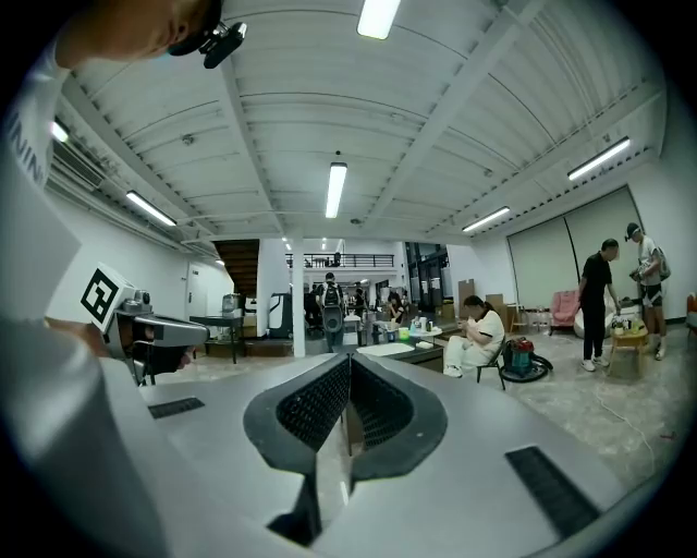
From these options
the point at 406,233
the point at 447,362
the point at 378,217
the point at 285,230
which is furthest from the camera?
the point at 406,233

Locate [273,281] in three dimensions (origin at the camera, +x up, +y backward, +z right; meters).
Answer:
(-0.188, -4.047, -1.976)

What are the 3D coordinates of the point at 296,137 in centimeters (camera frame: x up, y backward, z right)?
(148.8, -145.6, -58.4)

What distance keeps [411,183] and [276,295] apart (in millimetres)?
3650

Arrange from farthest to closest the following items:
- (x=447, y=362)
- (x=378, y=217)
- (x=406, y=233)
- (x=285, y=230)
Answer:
1. (x=406, y=233)
2. (x=285, y=230)
3. (x=378, y=217)
4. (x=447, y=362)

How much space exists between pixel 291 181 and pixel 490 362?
3330 millimetres

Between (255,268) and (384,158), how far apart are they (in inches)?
166.35

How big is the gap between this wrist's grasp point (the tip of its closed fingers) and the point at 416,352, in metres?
1.21

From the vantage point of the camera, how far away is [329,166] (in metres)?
1.95

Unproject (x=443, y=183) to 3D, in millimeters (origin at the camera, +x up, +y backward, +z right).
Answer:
(1455, -2254, 1495)

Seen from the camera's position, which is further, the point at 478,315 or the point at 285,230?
the point at 285,230

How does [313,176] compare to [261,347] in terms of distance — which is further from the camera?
[261,347]

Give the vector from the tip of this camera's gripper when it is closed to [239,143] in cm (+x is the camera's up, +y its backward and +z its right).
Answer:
(137.7, -111.3, -111.6)

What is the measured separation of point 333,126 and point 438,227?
11.560 ft

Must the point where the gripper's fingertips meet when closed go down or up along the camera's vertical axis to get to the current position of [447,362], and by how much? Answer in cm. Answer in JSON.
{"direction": "down", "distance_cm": 78.4}

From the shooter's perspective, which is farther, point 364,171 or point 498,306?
point 498,306

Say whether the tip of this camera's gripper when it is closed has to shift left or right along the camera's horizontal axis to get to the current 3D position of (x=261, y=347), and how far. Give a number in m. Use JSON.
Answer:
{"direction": "left", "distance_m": 1.853}

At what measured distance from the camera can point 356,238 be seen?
12.728 feet

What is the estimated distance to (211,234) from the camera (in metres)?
3.19

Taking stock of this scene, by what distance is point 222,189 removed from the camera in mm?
2064

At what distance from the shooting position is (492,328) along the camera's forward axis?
1313 millimetres

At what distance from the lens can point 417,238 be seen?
4.15 meters

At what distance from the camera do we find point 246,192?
2.27 meters

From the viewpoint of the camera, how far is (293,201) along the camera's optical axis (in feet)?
8.84

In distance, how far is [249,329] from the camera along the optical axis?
3.25m

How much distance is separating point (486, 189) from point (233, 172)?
4.02 meters

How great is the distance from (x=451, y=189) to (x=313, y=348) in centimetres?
413.0
